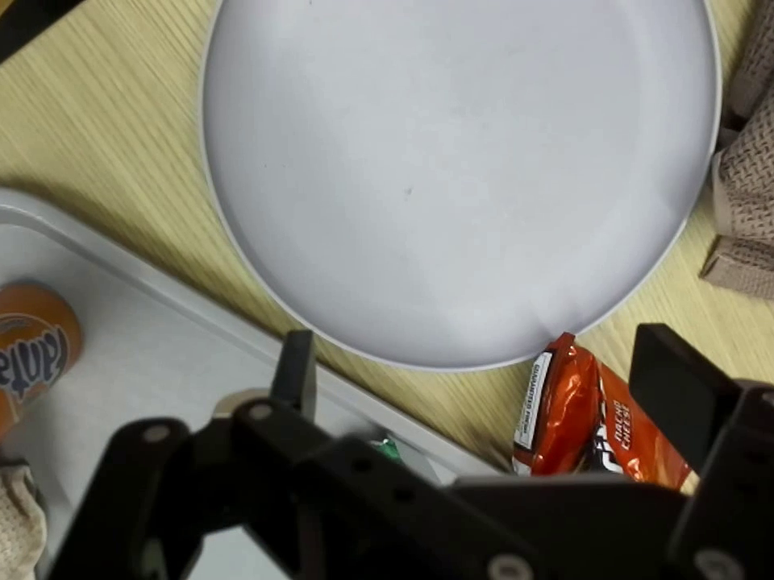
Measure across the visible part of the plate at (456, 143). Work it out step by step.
Real size ≈ 25.8 cm
Edge pixels: (210, 185), (701, 185)
Size in pixels = 701 − 210 = 491 px
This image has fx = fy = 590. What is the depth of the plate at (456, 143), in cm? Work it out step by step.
Distance = focal length × real size ÷ size in pixels = 590 × 25.8 ÷ 491 = 31.0 cm
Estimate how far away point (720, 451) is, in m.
0.091
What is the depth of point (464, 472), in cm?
34.7
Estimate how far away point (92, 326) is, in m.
0.317
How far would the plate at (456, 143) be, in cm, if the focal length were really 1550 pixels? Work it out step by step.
Distance = focal length × real size ÷ size in pixels = 1550 × 25.8 ÷ 491 = 81.4 cm
